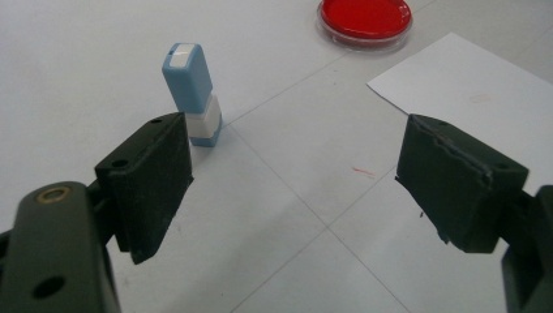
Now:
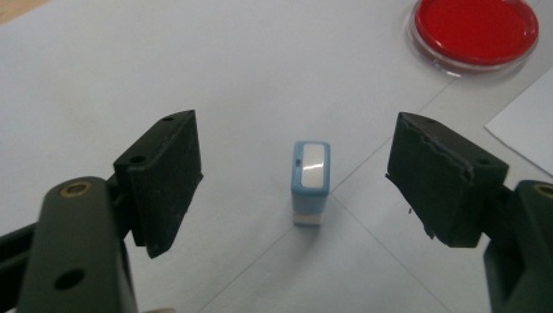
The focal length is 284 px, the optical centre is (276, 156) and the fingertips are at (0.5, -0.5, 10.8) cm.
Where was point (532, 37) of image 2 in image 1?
[408, 17]
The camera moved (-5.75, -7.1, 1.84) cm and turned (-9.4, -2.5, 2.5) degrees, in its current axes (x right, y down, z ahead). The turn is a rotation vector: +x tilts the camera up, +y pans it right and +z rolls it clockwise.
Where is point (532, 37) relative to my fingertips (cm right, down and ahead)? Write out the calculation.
Same point in image 1: (408, 17)
Lens distortion: small
Corrected for the turn = (408, 17) rotated by (9.4, 2.5, -2.5) degrees = (430, -58)
Shift in x = 430 - 532 = -102 px
Pixels from centre = 430 - 276 = 154 px
Depth = (focal length · move right - pixels from centre · move ahead) / shift = (284 · (-5.75) - 154 · 1.84) / (-102) = (-1633 - 283.36) / (-102) = -1916.36 / (-102) = 18.8 cm
Right of the camera ≈ 17.1 cm
Down from the camera ≈ -7.9 cm
From the fingertips = (right, down, depth) - fingertips = (17.1, -7.9, 18.8) - (0.5, -0.5, 10.8) = (16.6, -7.4, 8.0) cm
Between the fingers? no
